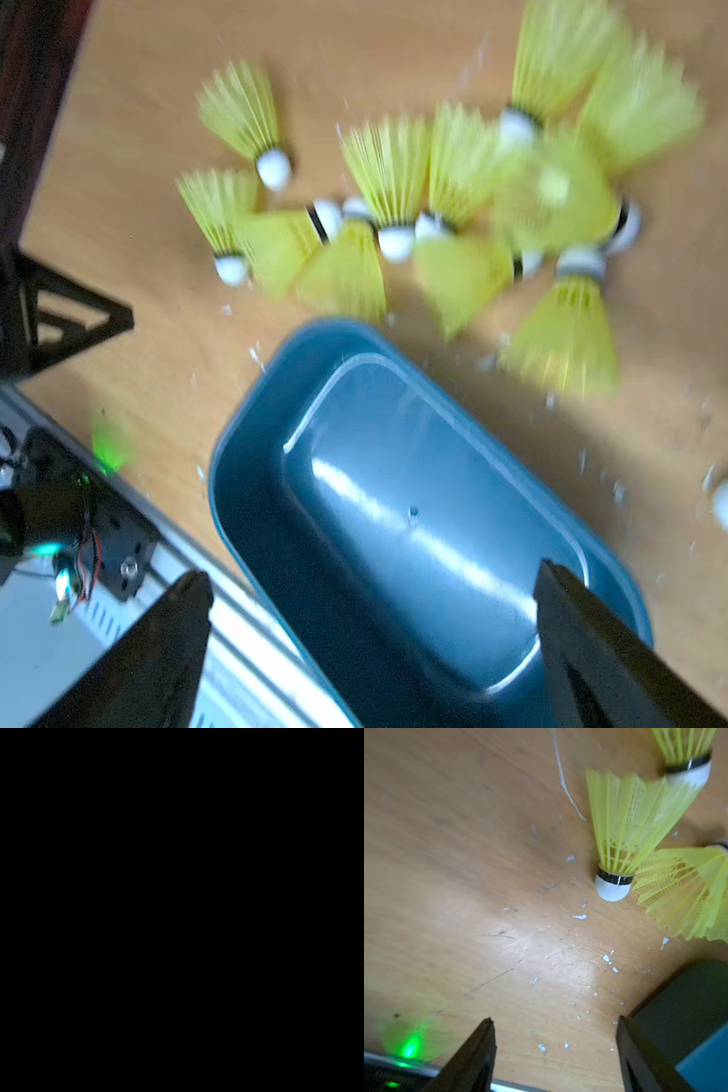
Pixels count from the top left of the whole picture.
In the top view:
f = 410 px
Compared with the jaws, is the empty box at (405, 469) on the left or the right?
The empty box at (405, 469) is positioned to the gripper's right.
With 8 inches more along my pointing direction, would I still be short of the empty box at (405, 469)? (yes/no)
No
